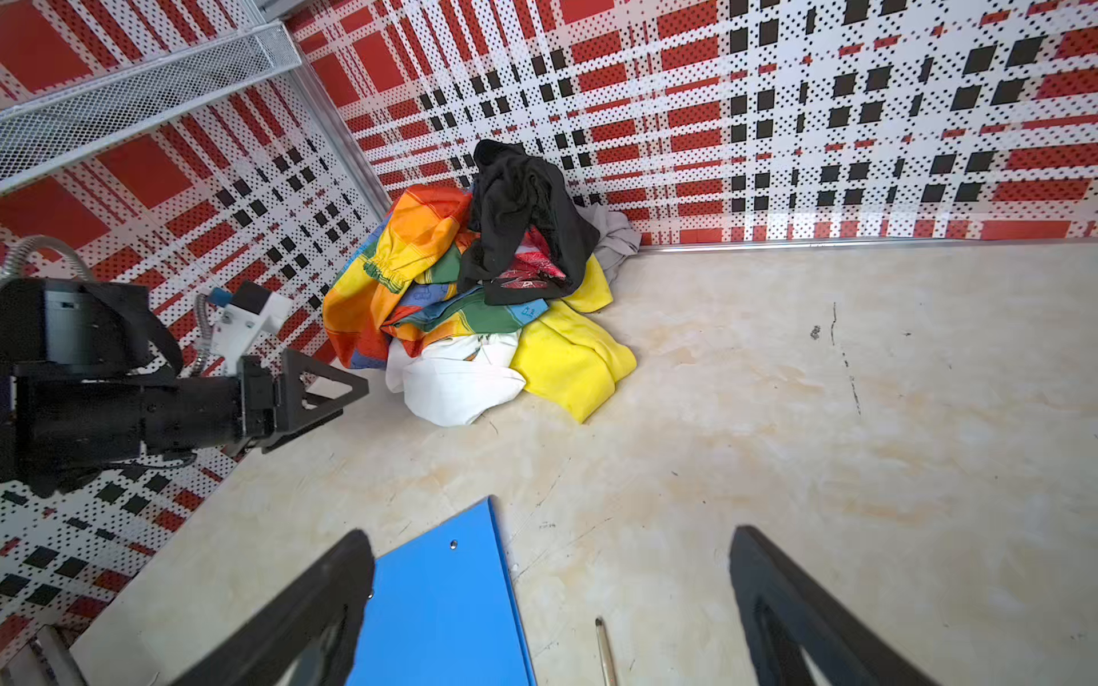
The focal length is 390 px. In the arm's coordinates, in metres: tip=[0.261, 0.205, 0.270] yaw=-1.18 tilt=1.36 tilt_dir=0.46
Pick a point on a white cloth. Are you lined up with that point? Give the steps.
White cloth: at (459, 379)
Going straight down, the gripper lands: below the image
Offset right in the image ≈ -0.185 m
Offset up in the image ≈ 0.301 m
Image right, in the arm's axes = (cos(yaw), sin(yaw)) = (cos(-1.18), sin(-1.18)) = (0.381, -0.925)
Image up, in the arm's axes = (-sin(yaw), cos(yaw)) = (0.925, 0.381)
Move = offset right * image right + offset up * image up = -0.185 * (0.381, -0.925) + 0.301 * (0.925, 0.381) = (0.208, 0.286) m
Goal = tip + move = (0.261, 0.205) + (0.208, 0.286) = (0.469, 0.491) m
Length of the move = sqrt(0.208^2 + 0.286^2) = 0.354 m
Lined up (within 0.02 m)? 0.354 >= 0.02, so no
